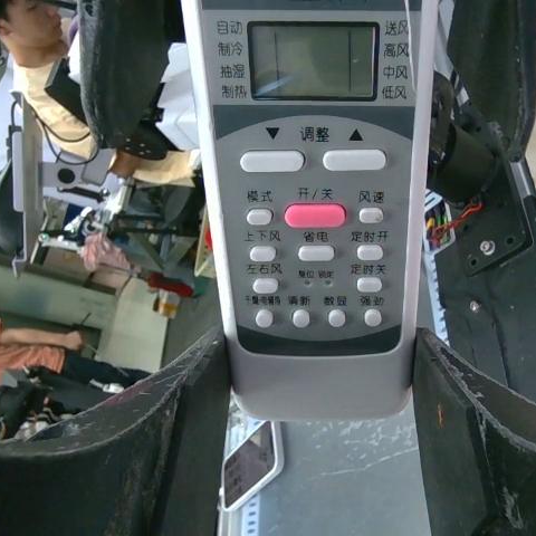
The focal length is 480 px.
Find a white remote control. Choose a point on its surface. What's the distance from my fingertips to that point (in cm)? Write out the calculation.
Where the fingertips would meet: at (325, 338), depth ≈ 14.9 cm
White remote control: at (313, 97), depth ≈ 10.4 cm
Ahead = object depth - fingertip depth = 10.4 - 14.9 = -4.5 cm
Right of the fingertips ≈ -0.2 cm
Down from the fingertips ≈ -5.8 cm
Total distance = √(ahead² + right² + down²) = √((-4.5)² + (-0.2)² + (-5.8)²) = 7.3 cm
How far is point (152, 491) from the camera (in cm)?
7.4
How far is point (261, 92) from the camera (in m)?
0.103
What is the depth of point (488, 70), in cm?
11.6
